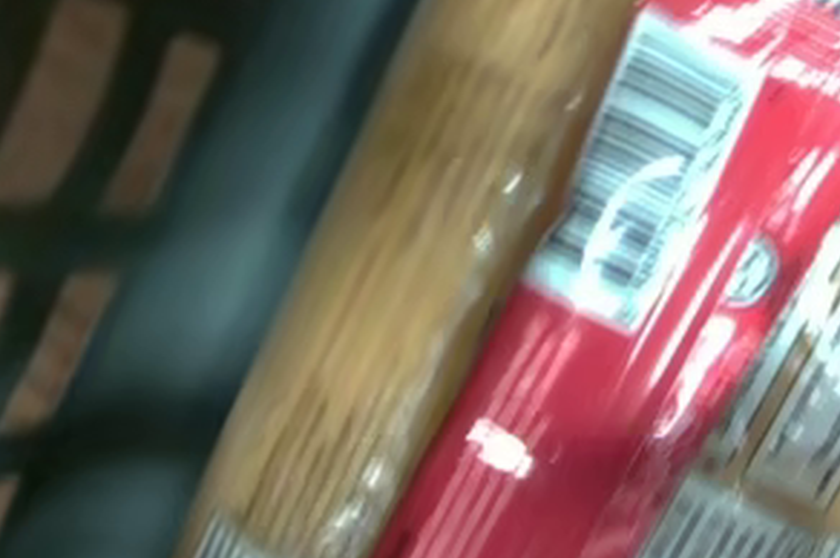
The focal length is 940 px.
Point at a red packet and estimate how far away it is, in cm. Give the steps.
Pixel: (760, 99)
Edges: (483, 354), (692, 458)
Span in the image = sqrt((692 - 483)**2 + (458 - 354)**2) = 233 px
Real span ~ 2.7 cm
Distance = focal length * real span / span in the image = 940 * 2.7 / 233 = 10.9 cm
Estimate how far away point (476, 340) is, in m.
0.110
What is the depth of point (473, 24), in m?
0.114
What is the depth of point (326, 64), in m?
0.139
